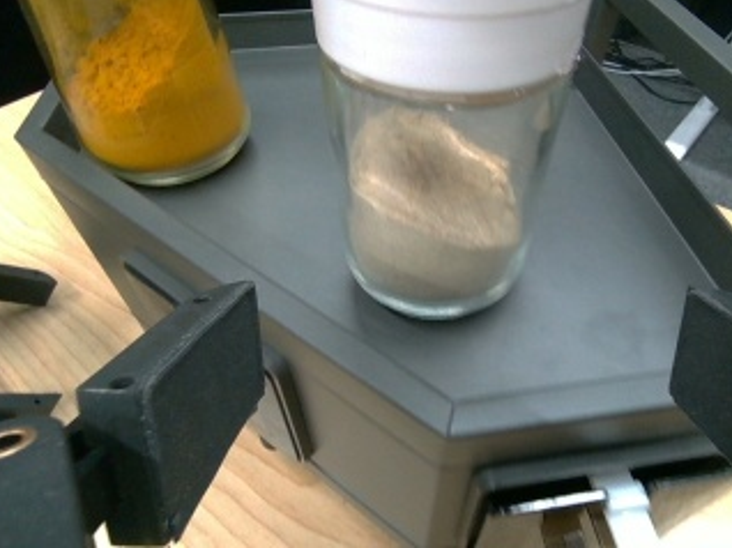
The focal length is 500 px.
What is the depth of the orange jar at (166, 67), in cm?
19.4
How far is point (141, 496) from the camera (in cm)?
6.3
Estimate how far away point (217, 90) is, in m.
0.21
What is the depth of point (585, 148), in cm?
26.7
